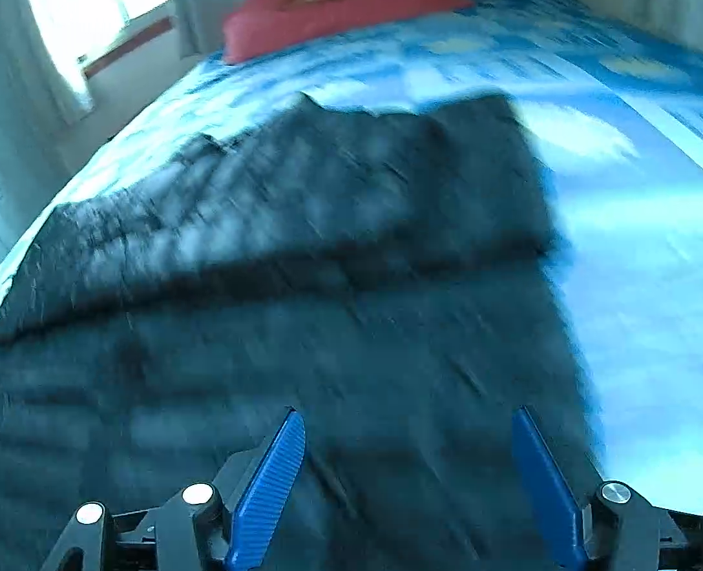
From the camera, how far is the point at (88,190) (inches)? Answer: Roughly 24.7 inches.
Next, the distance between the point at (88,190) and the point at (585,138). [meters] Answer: Roughly 0.788 meters.
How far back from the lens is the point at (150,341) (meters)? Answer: Roughly 0.243 meters.
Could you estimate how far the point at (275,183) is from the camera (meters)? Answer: Roughly 0.303 meters.
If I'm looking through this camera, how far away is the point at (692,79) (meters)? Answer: Roughly 0.367 meters.
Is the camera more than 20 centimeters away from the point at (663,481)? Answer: Nope.
